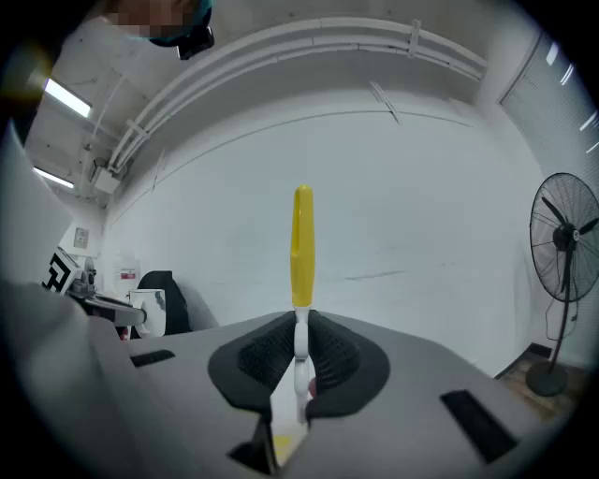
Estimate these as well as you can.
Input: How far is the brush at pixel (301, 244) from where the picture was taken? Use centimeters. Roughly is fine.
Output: 10 centimeters.
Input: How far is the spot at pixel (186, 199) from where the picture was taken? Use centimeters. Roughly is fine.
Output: 92 centimeters.
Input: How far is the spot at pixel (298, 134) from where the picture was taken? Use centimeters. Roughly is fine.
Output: 82 centimeters.
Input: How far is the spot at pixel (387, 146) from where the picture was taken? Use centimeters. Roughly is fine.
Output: 69 centimeters.
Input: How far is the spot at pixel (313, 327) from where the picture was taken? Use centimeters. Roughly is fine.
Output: 9 centimeters.
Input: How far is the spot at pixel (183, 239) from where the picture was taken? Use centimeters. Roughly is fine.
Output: 85 centimeters.
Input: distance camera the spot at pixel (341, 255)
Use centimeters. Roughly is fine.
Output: 64 centimeters.
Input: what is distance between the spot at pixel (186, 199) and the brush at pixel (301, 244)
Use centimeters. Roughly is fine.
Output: 127 centimeters.
